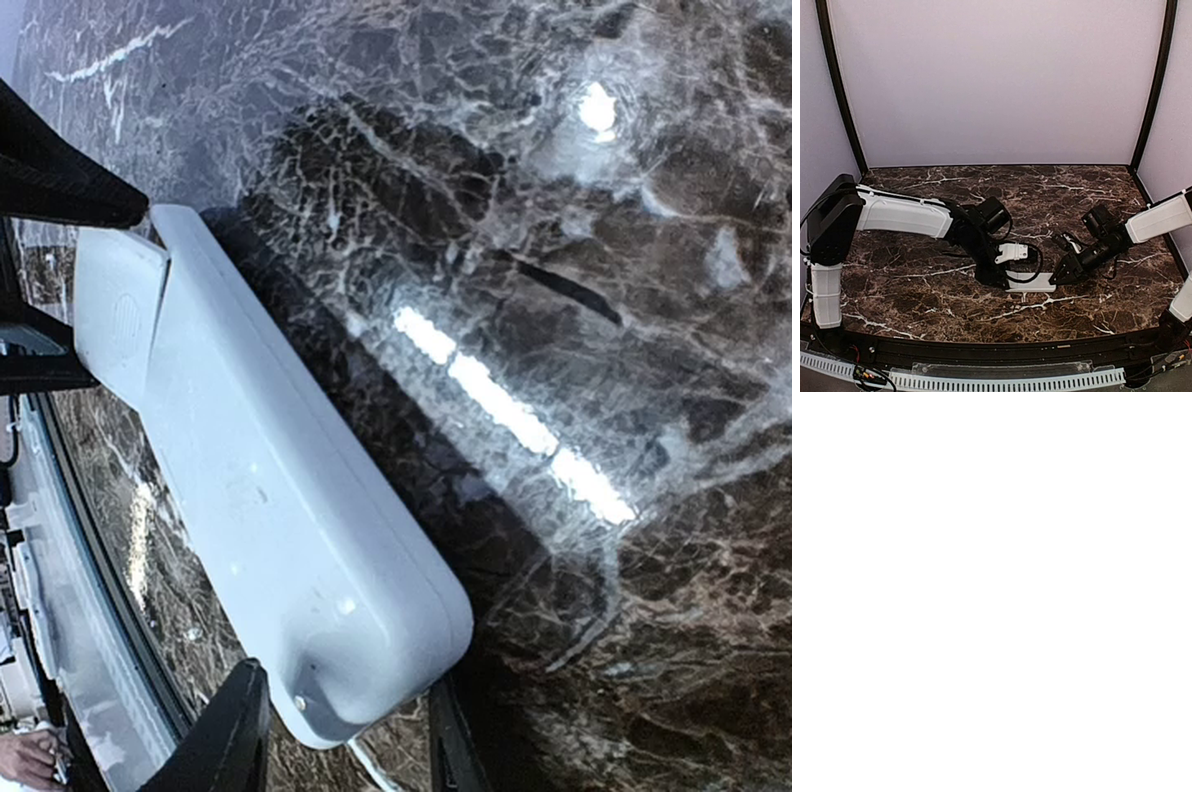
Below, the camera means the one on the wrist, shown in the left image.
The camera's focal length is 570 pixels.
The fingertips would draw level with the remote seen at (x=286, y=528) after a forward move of 1 cm.
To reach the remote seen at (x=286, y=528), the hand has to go left.
